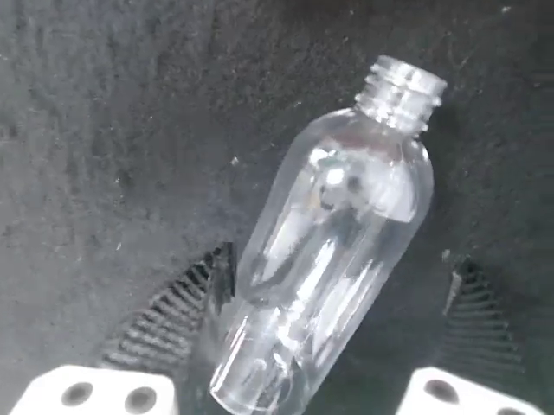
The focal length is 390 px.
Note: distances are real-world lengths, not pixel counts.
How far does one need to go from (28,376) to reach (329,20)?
8.94 inches

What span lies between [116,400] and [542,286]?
5.04 inches

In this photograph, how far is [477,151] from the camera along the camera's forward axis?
0.118 metres

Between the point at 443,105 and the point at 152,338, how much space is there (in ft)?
0.334

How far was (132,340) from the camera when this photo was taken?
3.59 inches

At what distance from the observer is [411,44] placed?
4.44 inches

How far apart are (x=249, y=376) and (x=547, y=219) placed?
0.102 metres

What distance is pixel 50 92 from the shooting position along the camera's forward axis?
14.8 cm

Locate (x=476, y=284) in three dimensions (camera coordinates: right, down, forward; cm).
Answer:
(5.5, 2.2, 10.7)

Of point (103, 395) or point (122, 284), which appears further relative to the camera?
point (122, 284)

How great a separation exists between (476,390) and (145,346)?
0.228ft

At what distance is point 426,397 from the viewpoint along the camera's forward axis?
0.073 metres

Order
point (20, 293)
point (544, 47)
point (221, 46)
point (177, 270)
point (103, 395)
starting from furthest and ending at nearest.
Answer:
point (20, 293)
point (177, 270)
point (221, 46)
point (544, 47)
point (103, 395)

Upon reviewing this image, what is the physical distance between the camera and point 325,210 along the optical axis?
10.5cm

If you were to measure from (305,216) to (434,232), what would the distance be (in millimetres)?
50

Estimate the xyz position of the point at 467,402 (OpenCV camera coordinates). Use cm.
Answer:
(3.6, 3.7, 7.2)

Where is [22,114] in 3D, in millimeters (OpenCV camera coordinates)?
(-98, -35, 154)

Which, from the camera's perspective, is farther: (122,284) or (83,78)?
(122,284)

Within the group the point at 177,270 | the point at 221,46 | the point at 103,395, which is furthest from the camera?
the point at 177,270

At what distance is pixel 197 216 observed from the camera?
0.150m

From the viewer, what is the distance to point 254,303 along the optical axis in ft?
0.386

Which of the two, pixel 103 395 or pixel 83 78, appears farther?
pixel 83 78

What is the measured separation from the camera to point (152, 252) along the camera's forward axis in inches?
6.33
